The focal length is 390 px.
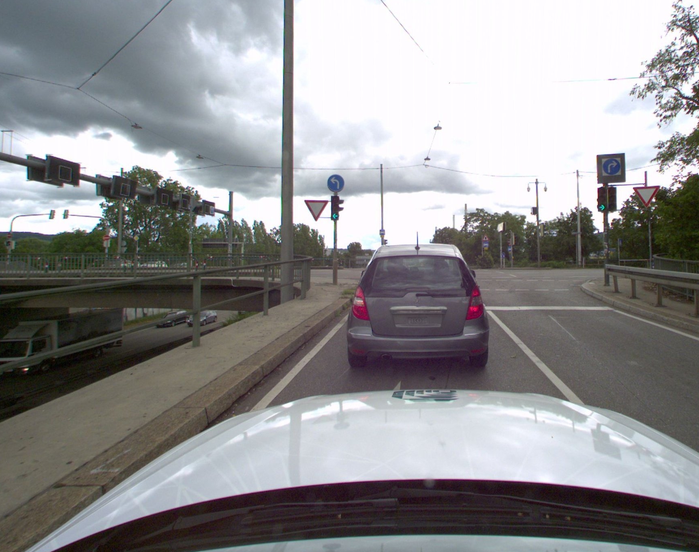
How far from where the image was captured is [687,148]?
1507 centimetres

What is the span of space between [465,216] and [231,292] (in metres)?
61.1

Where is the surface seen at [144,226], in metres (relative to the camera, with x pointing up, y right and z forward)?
(9.90, -39.32, 85.36)

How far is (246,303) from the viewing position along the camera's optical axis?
59.0 feet

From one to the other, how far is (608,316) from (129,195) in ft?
94.7

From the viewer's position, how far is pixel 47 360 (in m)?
30.8

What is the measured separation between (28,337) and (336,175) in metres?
27.6

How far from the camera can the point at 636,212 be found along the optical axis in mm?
35967

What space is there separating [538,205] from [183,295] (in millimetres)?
22085

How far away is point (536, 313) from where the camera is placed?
8.20 meters

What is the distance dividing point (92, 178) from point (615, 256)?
46154mm

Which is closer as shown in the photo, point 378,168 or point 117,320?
point 117,320

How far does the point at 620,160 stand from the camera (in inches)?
468

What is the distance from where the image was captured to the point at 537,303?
9571 mm

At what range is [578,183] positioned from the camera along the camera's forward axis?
41.1 meters

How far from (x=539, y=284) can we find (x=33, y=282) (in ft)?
64.8

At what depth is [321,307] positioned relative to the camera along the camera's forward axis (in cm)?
887

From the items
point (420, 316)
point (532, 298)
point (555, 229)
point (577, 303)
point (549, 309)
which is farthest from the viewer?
point (555, 229)

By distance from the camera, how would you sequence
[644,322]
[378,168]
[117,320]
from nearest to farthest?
[644,322]
[117,320]
[378,168]

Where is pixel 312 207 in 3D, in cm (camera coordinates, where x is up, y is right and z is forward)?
(239, -119, 1399)

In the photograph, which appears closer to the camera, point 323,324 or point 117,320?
point 323,324

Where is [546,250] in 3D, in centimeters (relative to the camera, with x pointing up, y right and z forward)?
(301, 2452, 4532)
